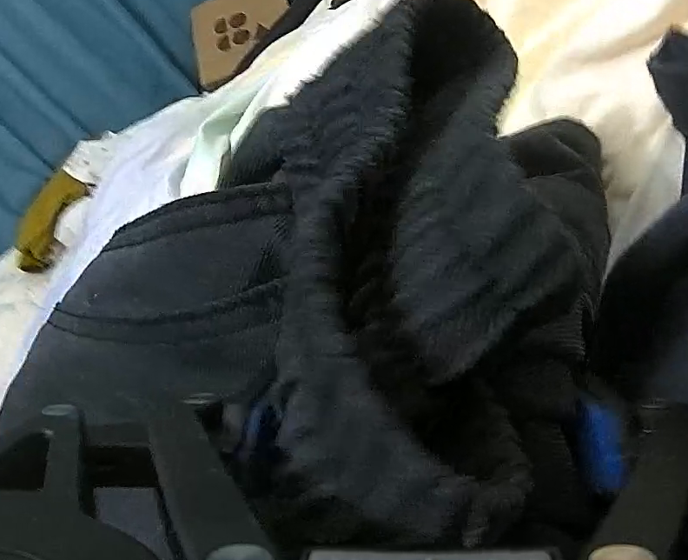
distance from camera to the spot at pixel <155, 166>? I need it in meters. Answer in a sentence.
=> From the viewpoint of this photo, the spot at pixel <155, 166> is 0.77 m away.
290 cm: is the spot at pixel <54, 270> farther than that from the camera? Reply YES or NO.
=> NO
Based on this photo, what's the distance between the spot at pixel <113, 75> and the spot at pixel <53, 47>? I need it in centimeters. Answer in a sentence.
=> From the spot at pixel <113, 75> to the spot at pixel <53, 47> it is 21 cm.
